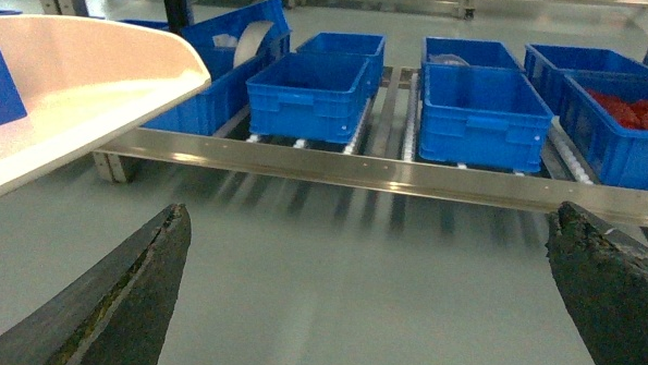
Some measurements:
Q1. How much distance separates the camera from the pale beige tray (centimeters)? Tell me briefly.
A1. From where the picture was taken, the pale beige tray is about 30.5 cm away.

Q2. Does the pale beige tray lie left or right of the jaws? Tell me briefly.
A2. In this image, the pale beige tray sits on the gripper's left.

